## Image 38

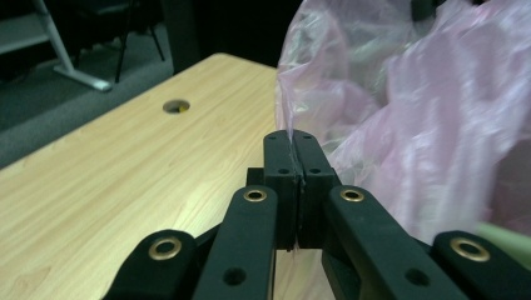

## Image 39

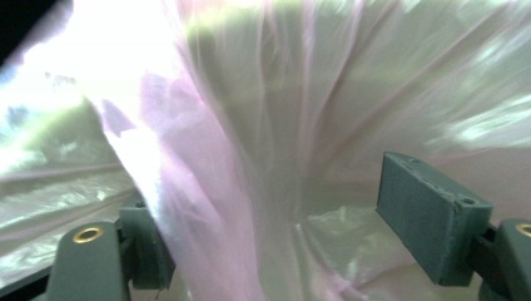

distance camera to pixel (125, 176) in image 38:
0.37 m.
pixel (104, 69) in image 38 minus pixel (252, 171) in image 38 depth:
1.83 m.
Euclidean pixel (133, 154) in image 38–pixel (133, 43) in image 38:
2.32 m.
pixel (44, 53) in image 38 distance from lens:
1.88 m.
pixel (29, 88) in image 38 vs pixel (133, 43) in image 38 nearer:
Pixel (29, 88) in image 38.
